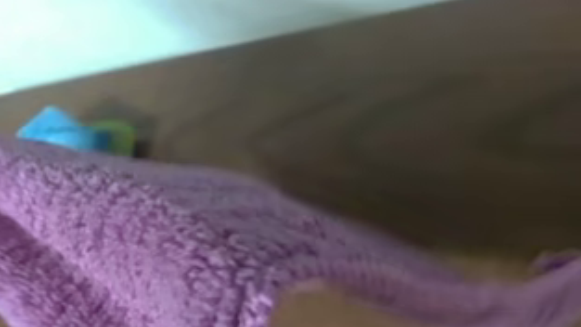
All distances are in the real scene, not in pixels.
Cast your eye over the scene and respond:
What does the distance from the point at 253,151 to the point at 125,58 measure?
0.282 metres

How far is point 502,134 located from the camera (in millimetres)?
359

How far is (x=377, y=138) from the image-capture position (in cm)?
41.3

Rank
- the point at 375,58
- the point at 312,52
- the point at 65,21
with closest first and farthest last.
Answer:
the point at 375,58 < the point at 312,52 < the point at 65,21

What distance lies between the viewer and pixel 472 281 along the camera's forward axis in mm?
329

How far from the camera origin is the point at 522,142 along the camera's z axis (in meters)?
0.350

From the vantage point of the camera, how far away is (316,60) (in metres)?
0.484

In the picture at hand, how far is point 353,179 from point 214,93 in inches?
7.66

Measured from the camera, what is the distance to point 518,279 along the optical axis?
317 millimetres

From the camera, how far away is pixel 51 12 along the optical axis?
0.651 metres

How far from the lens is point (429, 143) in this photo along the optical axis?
385mm

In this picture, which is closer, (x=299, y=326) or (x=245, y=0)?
(x=299, y=326)

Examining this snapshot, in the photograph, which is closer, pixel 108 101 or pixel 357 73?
pixel 357 73

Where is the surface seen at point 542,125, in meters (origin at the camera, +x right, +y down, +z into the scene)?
(0.137, -0.021, 0.346)

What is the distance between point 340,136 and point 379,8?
0.367 feet

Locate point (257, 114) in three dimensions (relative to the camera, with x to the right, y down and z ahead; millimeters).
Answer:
(-29, -41, 501)

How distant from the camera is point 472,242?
341 mm

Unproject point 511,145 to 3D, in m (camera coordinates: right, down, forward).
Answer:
(0.122, -0.010, 0.353)

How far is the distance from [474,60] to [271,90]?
171mm

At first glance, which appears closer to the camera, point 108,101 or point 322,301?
point 322,301

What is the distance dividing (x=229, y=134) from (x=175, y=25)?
152 millimetres

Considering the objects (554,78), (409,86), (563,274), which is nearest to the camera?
(563,274)

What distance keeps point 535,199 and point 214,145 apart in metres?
0.270
